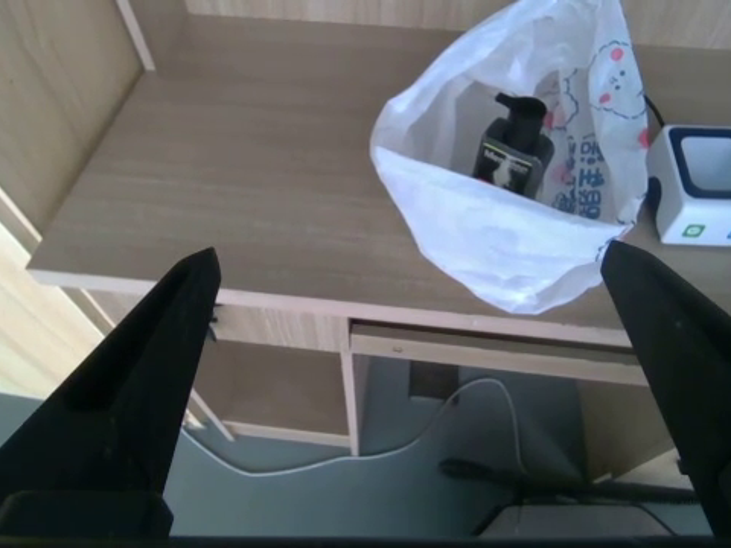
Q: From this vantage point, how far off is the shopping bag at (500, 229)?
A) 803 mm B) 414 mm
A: B) 414 mm
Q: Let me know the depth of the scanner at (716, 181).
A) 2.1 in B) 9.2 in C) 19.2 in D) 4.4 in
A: C) 19.2 in
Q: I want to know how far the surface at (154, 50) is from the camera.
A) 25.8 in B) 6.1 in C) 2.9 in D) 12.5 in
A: A) 25.8 in
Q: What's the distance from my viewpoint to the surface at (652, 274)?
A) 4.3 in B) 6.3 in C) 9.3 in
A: A) 4.3 in
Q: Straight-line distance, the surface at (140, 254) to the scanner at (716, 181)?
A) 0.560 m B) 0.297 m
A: A) 0.560 m
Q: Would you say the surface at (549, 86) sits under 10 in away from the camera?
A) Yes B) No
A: B) No
